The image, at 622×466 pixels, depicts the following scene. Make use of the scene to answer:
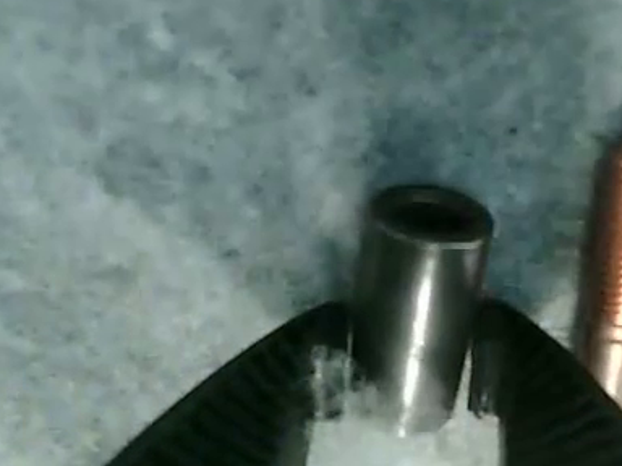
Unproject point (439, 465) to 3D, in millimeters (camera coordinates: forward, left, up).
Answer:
(133, -23, -42)

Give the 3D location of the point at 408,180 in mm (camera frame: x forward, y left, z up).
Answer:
(106, -14, 8)

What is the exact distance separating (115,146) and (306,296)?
37mm

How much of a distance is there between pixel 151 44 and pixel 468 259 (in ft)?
0.17

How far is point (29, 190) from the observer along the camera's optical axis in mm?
114

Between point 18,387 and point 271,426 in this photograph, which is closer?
point 271,426

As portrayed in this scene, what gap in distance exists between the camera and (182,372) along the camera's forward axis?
12.9 cm

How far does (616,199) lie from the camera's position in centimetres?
9.8

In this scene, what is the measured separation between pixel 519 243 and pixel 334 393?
3.5 cm

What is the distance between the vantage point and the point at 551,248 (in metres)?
0.11

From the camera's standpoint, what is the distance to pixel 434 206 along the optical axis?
4.05 inches

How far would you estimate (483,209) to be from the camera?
0.10m

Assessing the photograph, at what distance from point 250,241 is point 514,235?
0.132ft

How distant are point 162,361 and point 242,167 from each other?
40 mm

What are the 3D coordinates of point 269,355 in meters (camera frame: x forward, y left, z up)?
(0.106, 0.006, -0.017)

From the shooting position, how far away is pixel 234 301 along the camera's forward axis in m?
0.12

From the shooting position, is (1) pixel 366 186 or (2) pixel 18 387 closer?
(1) pixel 366 186

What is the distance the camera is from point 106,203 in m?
0.11

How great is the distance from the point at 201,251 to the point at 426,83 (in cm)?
4.4

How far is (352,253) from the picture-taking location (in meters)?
0.11
